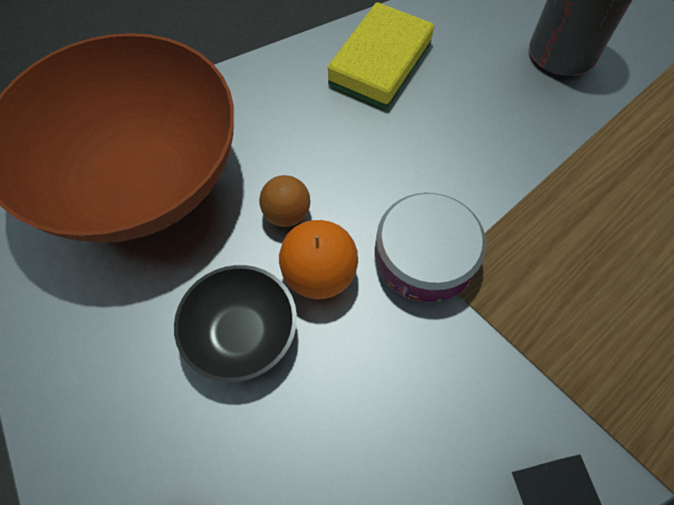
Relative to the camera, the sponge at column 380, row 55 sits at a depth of 0.509 m.
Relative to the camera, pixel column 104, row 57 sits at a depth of 0.466 m.
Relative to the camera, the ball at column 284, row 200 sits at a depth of 0.422 m.
